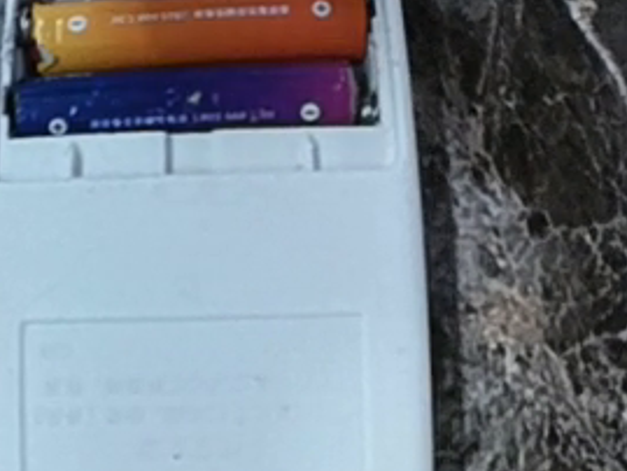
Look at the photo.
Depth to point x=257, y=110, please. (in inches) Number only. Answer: 3.6
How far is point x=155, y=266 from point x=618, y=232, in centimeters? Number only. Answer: 6.7
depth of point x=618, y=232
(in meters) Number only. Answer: 0.111
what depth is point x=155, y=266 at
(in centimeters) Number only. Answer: 8.6
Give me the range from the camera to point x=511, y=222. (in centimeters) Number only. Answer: 11.0
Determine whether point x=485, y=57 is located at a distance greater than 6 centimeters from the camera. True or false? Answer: true
